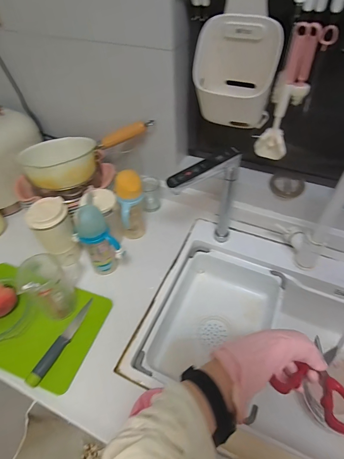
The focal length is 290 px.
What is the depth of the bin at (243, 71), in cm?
58.6
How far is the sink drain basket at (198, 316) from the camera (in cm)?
70.3
